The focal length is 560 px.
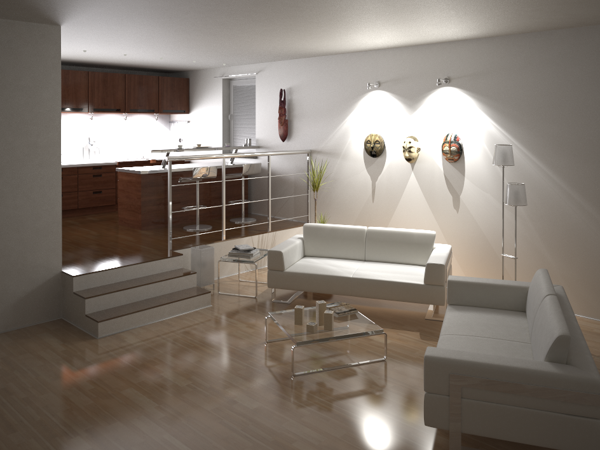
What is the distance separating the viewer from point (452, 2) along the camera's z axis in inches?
160

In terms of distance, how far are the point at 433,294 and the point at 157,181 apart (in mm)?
4067

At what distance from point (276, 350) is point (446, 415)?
6.08 ft

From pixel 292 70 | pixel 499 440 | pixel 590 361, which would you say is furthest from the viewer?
pixel 292 70

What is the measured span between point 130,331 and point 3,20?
9.86 feet

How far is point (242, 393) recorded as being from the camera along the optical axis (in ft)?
13.5

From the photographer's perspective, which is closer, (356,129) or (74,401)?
(74,401)

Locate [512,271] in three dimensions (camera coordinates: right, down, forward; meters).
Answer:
(2.24, 0.47, 6.01)

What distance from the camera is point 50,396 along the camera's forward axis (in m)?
4.07

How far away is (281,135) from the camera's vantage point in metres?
8.05

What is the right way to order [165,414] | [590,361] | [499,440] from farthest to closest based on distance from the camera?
[165,414], [499,440], [590,361]

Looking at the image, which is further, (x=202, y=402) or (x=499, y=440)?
(x=202, y=402)

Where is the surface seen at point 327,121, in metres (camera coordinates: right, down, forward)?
(0.38, -1.40, 7.51)

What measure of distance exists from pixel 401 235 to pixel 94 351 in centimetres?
314

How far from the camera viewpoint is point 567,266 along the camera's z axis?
5.60 meters

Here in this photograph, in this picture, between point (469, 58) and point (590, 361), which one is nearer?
point (590, 361)

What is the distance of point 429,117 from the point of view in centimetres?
641

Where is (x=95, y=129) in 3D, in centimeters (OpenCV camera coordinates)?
(-343, -158, 920)

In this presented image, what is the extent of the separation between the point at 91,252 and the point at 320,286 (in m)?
2.58

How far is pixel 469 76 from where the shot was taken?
598 centimetres

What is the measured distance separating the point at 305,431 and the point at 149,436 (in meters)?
0.94

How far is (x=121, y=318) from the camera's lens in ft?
17.1

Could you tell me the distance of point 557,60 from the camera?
5.31 m
